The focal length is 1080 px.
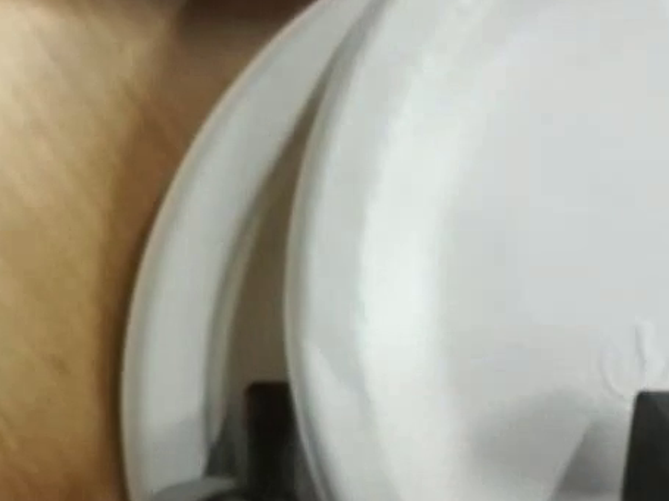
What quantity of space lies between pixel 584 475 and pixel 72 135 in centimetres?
9.6

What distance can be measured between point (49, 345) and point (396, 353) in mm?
52

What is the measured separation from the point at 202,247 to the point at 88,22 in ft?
0.140

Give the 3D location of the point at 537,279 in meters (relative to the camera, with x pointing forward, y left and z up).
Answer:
(0.168, -0.031, -0.005)

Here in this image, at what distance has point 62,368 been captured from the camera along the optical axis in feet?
0.526

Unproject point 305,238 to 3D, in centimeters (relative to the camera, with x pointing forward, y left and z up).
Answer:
(14.8, 0.4, 0.1)

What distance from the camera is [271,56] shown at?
0.173 m

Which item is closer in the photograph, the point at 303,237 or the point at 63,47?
the point at 303,237

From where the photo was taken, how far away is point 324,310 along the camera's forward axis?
0.482 ft

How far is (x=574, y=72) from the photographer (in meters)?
0.169

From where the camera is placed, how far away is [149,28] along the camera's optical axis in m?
0.183

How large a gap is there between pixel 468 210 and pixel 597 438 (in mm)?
42

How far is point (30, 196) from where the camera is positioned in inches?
6.36

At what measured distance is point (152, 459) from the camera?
15.8 centimetres

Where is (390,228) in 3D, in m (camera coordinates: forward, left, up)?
(0.155, -0.008, 0.003)

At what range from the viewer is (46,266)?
6.34 inches

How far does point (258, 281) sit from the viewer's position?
16.6 cm

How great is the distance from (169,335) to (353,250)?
3.2 cm
